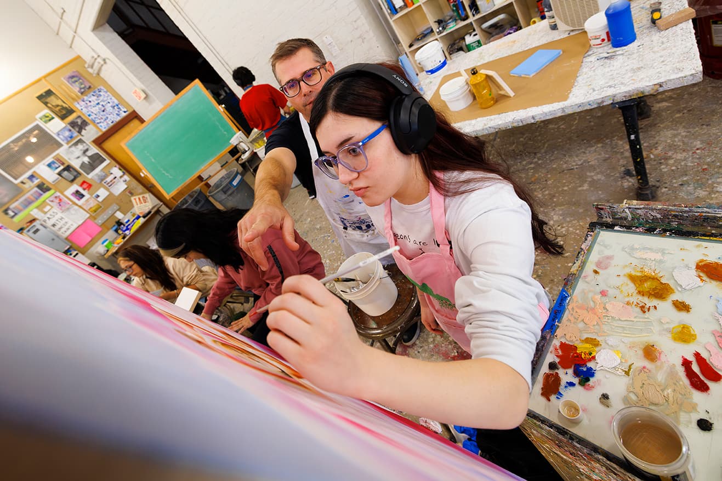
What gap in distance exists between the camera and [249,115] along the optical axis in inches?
175

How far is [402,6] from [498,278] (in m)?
4.99

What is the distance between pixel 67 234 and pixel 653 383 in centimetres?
700

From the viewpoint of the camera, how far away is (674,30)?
2.10 meters

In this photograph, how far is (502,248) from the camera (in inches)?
36.8

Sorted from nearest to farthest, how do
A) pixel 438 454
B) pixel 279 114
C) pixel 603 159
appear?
pixel 438 454, pixel 603 159, pixel 279 114

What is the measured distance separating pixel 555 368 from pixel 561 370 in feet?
0.06

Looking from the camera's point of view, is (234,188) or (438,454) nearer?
(438,454)

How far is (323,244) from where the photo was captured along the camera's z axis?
4285mm

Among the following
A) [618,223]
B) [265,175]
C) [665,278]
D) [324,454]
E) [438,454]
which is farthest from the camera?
[265,175]

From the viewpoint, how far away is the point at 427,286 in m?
1.52

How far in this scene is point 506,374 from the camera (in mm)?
764

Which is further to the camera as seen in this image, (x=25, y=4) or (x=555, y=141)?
(x=25, y=4)

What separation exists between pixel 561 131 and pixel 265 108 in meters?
3.28

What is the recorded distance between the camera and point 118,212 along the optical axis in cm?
618

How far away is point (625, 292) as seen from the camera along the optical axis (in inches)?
50.1

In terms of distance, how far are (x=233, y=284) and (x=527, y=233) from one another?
2.24 meters

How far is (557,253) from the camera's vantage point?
5.32 ft

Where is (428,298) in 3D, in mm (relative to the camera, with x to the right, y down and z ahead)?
(314, 269, 1658)

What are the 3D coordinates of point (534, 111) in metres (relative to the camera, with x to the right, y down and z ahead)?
(1.06, -0.79, 2.19)

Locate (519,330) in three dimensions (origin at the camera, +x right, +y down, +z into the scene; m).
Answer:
(0.37, 0.21, 0.83)

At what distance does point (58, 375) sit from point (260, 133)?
18.1 ft
